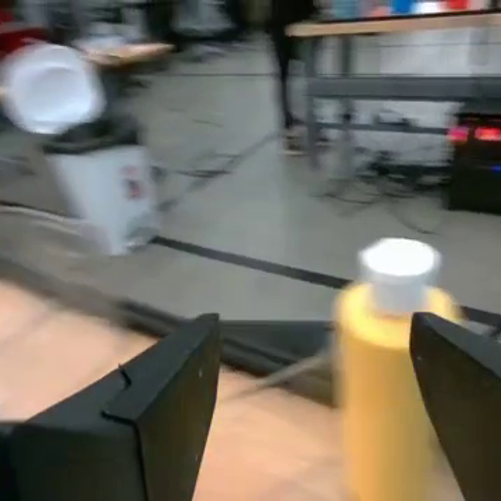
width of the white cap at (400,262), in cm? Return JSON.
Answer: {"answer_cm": 3.0}
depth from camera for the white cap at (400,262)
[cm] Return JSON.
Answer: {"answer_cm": 18.3}
